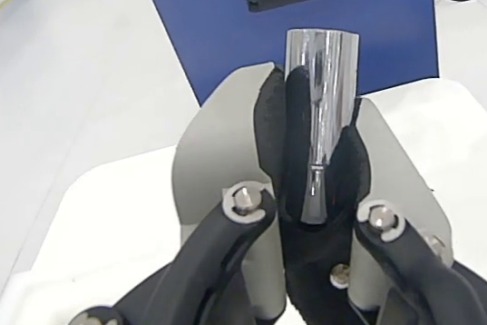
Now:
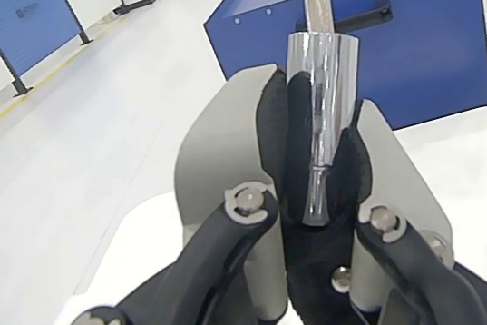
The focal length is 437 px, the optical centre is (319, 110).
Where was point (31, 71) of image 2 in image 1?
out of view
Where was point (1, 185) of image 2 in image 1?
out of view
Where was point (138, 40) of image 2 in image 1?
out of view
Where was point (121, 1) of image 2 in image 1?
out of view
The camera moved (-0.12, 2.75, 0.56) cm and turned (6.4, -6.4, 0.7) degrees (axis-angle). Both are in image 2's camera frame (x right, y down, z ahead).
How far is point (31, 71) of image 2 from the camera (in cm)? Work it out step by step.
Match in image 1: out of view, so can't triangulate
Estimated depth ~ 426.2 cm
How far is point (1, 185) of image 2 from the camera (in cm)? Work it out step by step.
Match in image 1: out of view, so can't triangulate
Estimated depth ~ 235.0 cm
